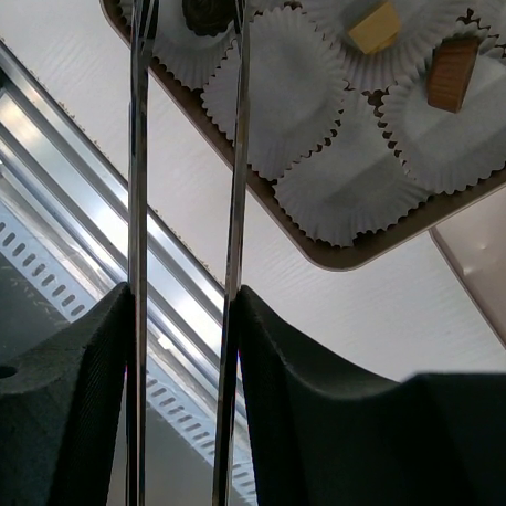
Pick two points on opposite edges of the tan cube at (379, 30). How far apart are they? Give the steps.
Actual span ≈ 1.8 cm
Edges: (367, 16), (391, 45)
Apparent span = √((391 − 367)² + (45 − 16)²) = 38 px
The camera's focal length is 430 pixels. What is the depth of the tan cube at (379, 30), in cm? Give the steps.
Depth = focal length × actual span / apparent span = 430 × 1.8 / 38 = 20.4 cm
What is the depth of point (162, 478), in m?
0.42
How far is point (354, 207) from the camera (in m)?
0.24
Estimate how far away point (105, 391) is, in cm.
9.4
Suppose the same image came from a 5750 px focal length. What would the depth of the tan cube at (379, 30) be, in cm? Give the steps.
Depth = focal length × actual span / apparent span = 5750 × 1.8 / 38 = 272.4 cm
